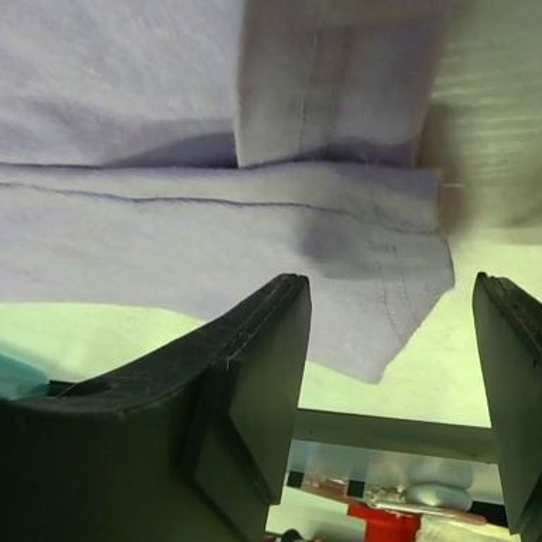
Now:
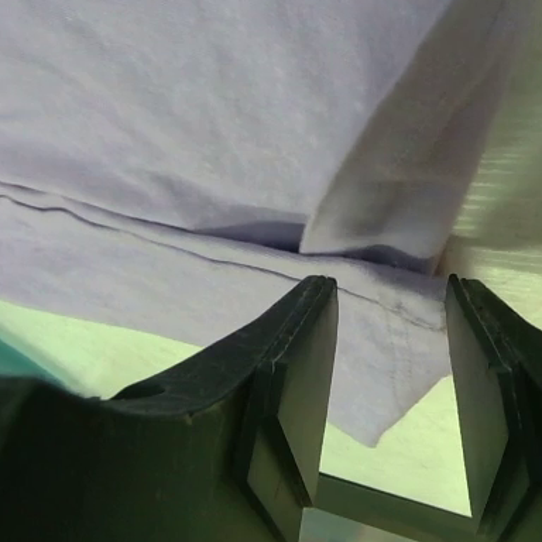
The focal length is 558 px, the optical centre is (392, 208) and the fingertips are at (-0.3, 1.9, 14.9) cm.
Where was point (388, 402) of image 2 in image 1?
[386, 333]
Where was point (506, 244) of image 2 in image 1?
[505, 107]
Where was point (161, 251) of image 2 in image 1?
[73, 202]
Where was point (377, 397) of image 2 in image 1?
[371, 329]
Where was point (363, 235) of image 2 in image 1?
[312, 124]
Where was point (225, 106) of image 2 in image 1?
out of view
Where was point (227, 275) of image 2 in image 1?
[161, 216]
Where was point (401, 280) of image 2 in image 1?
[374, 179]
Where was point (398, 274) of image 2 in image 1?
[369, 171]
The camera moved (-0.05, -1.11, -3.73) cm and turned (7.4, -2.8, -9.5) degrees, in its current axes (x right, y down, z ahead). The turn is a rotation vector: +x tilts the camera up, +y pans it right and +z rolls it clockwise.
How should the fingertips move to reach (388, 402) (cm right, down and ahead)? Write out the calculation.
Same point in image 1: (386, 333)
Lens distortion: small
With the camera's turn undone = (386, 333) rotated by (-7.4, 2.8, 9.5) degrees = (386, 410)
Disparity in y = 410 - 402 = 8 px, too small to triangulate
Estimated depth ~ 21.3 cm
Right of the camera = (x - centre x) * depth / focal length = (388 - 392) * 21.3 / 558 = -0.2 cm
Down from the camera = (y - centre y) * depth / focal length = (402 - 208) * 21.3 / 558 = 7.4 cm
From the fingertips = (right, down, depth) - fingertips = (-0.2, 7.4, 21.3) - (-0.3, 1.9, 14.9) = (0.1, 5.5, 6.4) cm
If I closed now, would that point be between the fingertips? no
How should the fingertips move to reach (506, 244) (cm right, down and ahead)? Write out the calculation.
Same point in image 1: (505, 107)
Lens distortion: small
With the camera's turn undone = (505, 107) rotated by (-7.4, 2.8, 9.5) degrees = (541, 201)
Disparity in y = 201 - 244 = -43 px
Pixels from centre = 201 - 208 = -7 px
Depth = (focal length * move down - pixels from centre * move ahead) / disparity = (558 * (-1.11) - (-7) * (-3.73)) / (-43) = (-619.38 - 26.11) / (-43) = -645.49 / (-43) = 15.0 cm
Right of the camera = (x - centre x) * depth / focal length = (506 - 392) * 15.0 / 558 = 3.1 cm
Down from the camera = (y - centre y) * depth / focal length = (244 - 208) * 15.0 / 558 = 1.0 cm
From the fingertips = (right, down, depth) - fingertips = (3.1, 1.0, 15.0) - (-0.3, 1.9, 14.9) = (3.4, -0.9, 0.1) cm
If I closed now, would that point be between the fingertips? maybe
